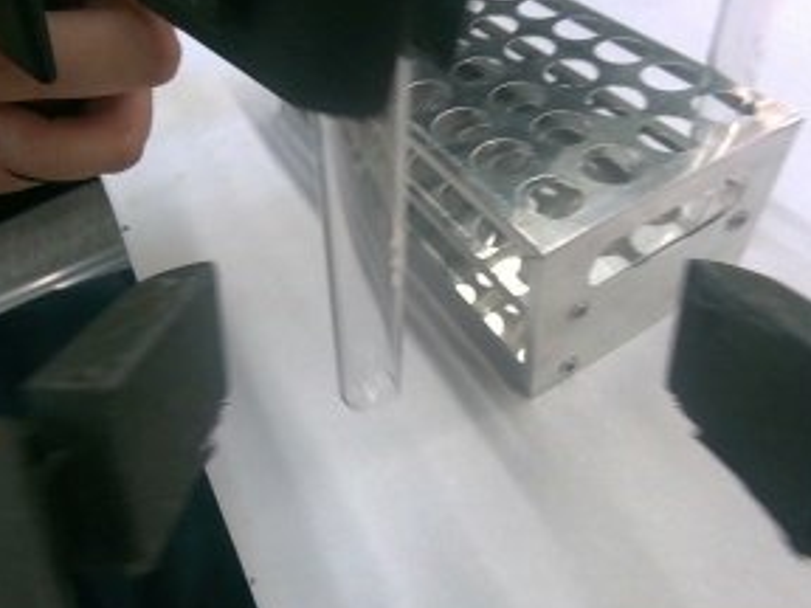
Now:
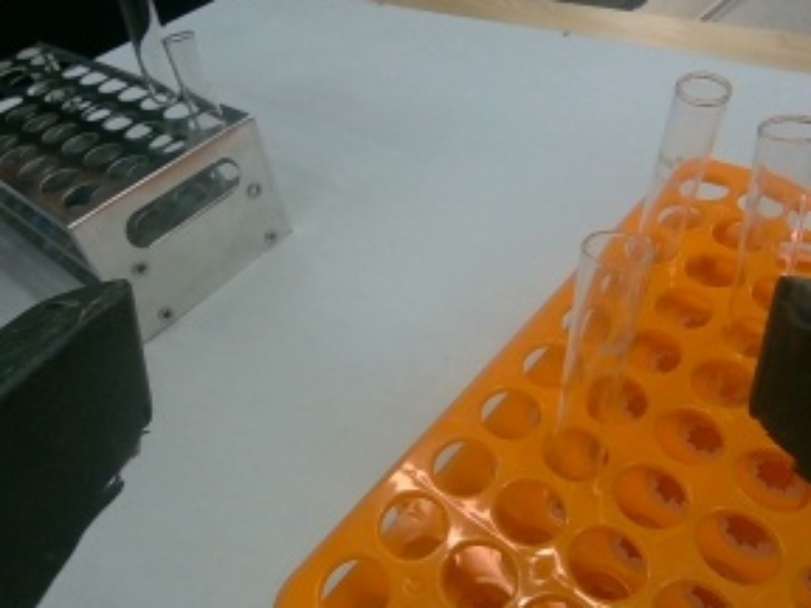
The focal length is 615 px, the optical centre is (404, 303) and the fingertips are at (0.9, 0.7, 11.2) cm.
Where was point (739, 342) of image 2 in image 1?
out of view
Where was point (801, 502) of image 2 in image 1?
out of view
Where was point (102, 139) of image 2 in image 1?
[547, 98]
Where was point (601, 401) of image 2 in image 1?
out of view
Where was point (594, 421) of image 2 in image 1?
out of view
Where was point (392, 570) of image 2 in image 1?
out of view
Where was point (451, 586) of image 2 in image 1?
out of view
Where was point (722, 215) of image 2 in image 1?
out of view
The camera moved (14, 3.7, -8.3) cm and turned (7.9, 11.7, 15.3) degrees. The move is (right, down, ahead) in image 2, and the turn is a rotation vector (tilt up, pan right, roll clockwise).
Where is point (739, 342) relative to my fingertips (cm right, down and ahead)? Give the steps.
In image 1: out of view, so can't triangulate
Depth by eye ≈ 19.1 cm
Right of the camera = (x - centre x) × depth / focal length = (739 - 404) × 19.1 / 615 = 10.4 cm
Down from the camera = (y - centre y) × depth / focal length = (342 - 303) × 19.1 / 615 = 1.2 cm
From the fingertips = (right, down, depth) - fingertips = (10.4, 1.2, 19.1) - (0.9, 0.7, 11.2) = (9.5, 0.5, 7.9) cm
Between the fingers? no
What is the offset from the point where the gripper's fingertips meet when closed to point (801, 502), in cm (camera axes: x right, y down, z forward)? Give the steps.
In image 1: out of view, so can't triangulate
Depth by eye ≈ 15.4 cm
Right of the camera ≈ 10.1 cm
Down from the camera ≈ 5.0 cm
From the fingertips = (right, down, depth) - fingertips = (10.1, 5.0, 15.4) - (0.9, 0.7, 11.2) = (9.2, 4.3, 4.2) cm
Between the fingers? no
